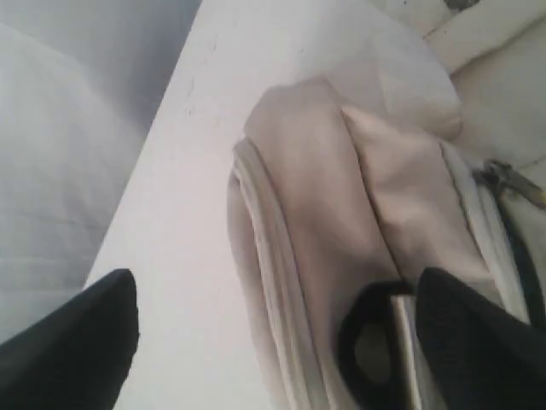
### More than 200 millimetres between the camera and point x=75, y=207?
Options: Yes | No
Yes

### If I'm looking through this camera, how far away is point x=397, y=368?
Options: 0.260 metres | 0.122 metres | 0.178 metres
0.122 metres

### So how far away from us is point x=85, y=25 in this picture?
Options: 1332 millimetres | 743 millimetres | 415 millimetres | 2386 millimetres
415 millimetres

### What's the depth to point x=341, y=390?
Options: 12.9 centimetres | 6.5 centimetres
12.9 centimetres

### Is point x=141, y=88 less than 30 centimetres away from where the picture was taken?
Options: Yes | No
No

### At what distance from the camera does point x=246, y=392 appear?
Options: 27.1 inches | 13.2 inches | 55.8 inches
13.2 inches

